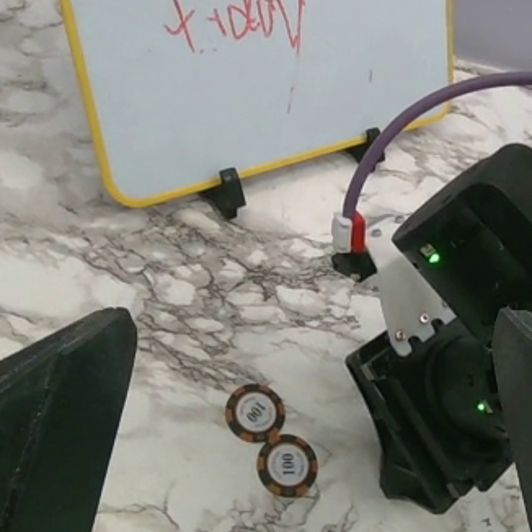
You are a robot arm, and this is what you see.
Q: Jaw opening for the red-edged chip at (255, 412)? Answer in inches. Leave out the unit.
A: 1.5
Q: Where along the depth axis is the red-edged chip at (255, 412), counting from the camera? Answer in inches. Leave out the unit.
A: 16.8
